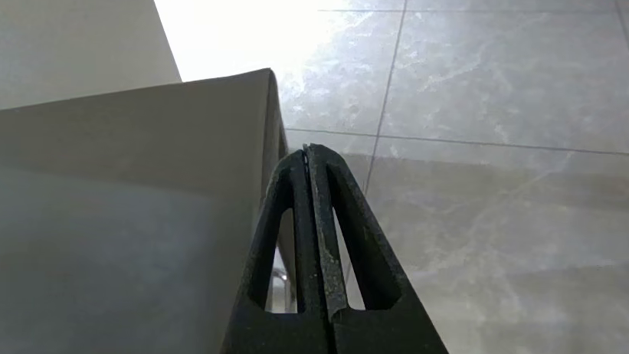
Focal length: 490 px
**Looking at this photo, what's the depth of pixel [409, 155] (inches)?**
Pixel [409, 155] sits about 46.6 inches away.

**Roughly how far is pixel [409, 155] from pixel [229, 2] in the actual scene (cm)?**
I get 98.6 centimeters.

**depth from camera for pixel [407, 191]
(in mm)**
It's about 1107 millimeters away.

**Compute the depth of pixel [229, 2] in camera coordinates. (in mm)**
It's roughly 1781 millimeters from the lens.

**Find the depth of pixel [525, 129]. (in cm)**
Estimated at 120.6 centimeters.

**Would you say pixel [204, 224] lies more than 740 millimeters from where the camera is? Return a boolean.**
False

